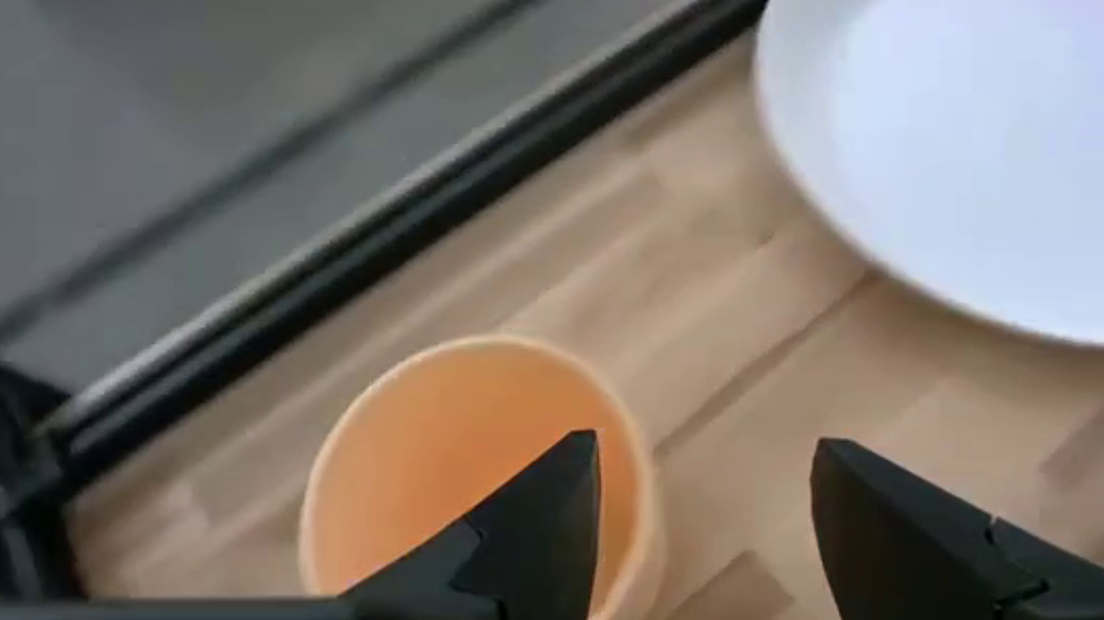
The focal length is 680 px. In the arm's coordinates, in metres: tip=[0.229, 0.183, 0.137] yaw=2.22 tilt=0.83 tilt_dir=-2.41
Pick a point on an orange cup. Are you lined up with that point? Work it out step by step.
Orange cup: at (464, 412)
Spot straight below the gripper: (711, 590)
Error right in the image ≈ -0.067 m
Error up in the image ≈ 0.037 m
Image right, in the arm's axes = (cos(yaw), sin(yaw)) = (cos(2.22), sin(2.22)) = (-0.605, 0.797)
Image up, in the arm's axes = (-sin(yaw), cos(yaw)) = (-0.797, -0.605)
Move = error right × image right + error up × image up = -0.067 × (-0.605, 0.797) + 0.037 × (-0.797, -0.605) = (0.011, -0.076) m
Goal = tip + move = (0.229, 0.183) + (0.011, -0.076) = (0.240, 0.107) m
Length of the move = √(0.011² + (-0.076)²) = 0.077 m
Lined up (within 0.02 m)? 0.077 ≥ 0.02, so no
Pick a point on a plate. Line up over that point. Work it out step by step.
Plate: at (1036, 113)
Spot straight below the gripper: (711, 590)
Error right in the image ≈ 0.161 m
Error up in the image ≈ 0.207 m
Image right, in the arm's axes = (cos(yaw), sin(yaw)) = (cos(2.22), sin(2.22)) = (-0.605, 0.797)
Image up, in the arm's axes = (-sin(yaw), cos(yaw)) = (-0.797, -0.605)
Move = error right × image right + error up × image up = 0.161 × (-0.605, 0.797) + 0.207 × (-0.797, -0.605) = (-0.262, 0.003) m
Goal = tip + move = (0.229, 0.183) + (-0.262, 0.003) = (-0.033, 0.186) m
Length of the move = √((-0.262)² + 0.003²) = 0.262 m
Lined up before moving (within 0.02 m)? 0.262 ≥ 0.02, so no
